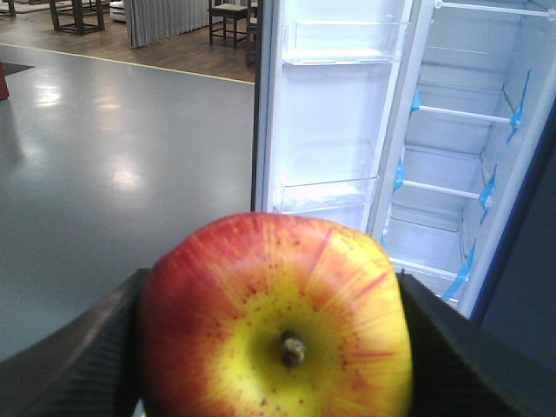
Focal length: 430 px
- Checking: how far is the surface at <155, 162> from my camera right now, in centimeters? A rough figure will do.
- Roughly 283 centimeters
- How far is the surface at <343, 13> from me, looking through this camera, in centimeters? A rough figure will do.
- Roughly 94 centimeters
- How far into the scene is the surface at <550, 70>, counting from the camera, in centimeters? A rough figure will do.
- Roughly 105 centimeters
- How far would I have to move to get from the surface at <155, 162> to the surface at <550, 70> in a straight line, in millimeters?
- Roughly 2302 millimeters
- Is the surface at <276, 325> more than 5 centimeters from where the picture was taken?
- Yes
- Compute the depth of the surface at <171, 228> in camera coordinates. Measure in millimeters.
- Roughly 2194 millimeters
